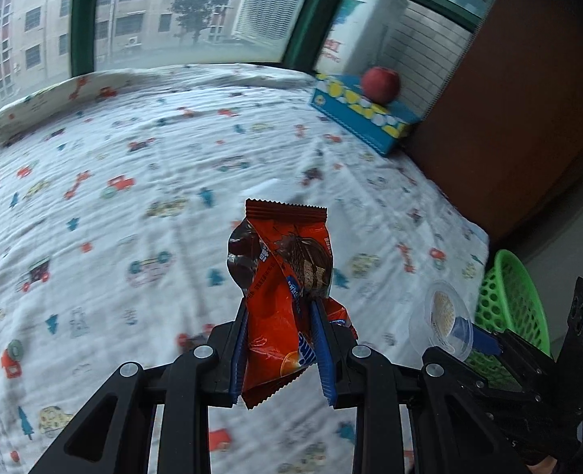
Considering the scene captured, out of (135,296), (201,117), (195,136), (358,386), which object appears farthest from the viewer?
(201,117)

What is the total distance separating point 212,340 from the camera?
0.083 m

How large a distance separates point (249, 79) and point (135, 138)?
1.112 feet

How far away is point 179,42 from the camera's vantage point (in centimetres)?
40.4

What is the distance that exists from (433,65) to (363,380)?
4.182ft

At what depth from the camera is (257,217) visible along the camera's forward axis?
123mm

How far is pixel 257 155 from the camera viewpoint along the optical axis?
0.347m

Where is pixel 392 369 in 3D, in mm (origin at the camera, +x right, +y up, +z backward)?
(33, -42, -67)

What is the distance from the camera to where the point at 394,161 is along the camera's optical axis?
475 mm

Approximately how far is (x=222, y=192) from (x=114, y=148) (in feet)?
0.614

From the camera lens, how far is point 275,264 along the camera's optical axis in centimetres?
11.2

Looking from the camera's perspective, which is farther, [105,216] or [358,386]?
[105,216]

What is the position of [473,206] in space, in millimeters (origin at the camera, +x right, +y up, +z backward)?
(392, 67, -428)

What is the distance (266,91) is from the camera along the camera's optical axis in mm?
510

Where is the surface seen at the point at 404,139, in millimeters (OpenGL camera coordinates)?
(248, 212, -474)

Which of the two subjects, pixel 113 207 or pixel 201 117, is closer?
pixel 113 207

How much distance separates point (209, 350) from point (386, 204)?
36.0cm

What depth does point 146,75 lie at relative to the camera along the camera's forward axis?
37.1 centimetres

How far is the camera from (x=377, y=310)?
252 mm

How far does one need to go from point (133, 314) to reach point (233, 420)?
121mm

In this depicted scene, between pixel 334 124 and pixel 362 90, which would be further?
pixel 334 124

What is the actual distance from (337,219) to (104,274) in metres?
0.275

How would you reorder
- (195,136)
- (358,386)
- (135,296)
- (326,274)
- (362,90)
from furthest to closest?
(362,90), (195,136), (135,296), (326,274), (358,386)
